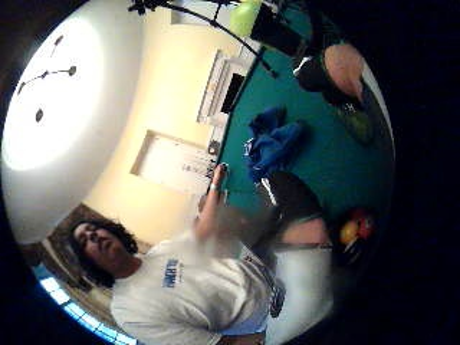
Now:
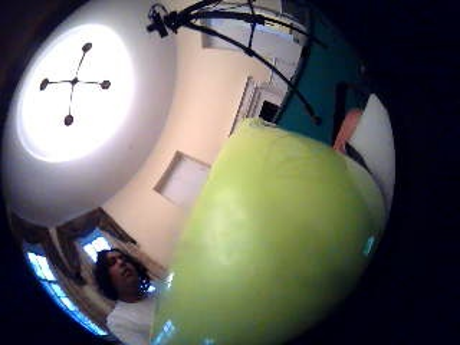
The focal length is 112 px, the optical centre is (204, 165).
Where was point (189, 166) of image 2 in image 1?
[162, 143]
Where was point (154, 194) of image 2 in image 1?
[132, 178]
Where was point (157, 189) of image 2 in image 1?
[133, 171]
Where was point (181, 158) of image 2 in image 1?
[153, 137]
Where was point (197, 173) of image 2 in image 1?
[172, 149]
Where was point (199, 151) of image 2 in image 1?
[170, 127]
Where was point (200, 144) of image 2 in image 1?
[171, 120]
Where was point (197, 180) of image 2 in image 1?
[173, 156]
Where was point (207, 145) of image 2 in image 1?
[179, 120]
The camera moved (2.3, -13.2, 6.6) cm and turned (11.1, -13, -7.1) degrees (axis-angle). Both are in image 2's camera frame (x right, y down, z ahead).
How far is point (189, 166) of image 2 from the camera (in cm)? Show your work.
In image 1: (162, 143)
Lens distortion: small
With the camera's turn undone = (162, 143) rotated by (-11.1, 13, 7.1) degrees = (191, 162)
Parallax in y = 162 - 166 = -4 px, too small to triangulate
Estimated depth: about 335.6 cm
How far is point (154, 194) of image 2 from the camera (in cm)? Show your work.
In image 1: (132, 178)
Lens distortion: too large to triangulate
Estimated depth: about 286.2 cm
